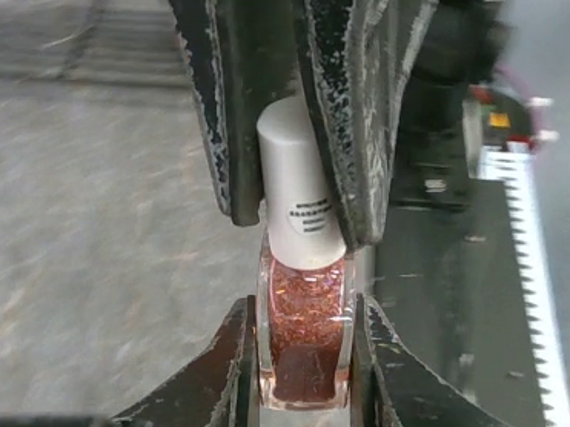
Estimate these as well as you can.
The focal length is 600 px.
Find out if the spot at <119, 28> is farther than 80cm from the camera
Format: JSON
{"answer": false}
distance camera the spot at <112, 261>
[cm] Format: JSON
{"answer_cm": 45.4}
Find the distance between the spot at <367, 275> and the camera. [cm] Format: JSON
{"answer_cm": 44.7}
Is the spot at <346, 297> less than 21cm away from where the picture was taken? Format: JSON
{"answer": true}
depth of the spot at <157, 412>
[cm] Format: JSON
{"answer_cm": 8.5}
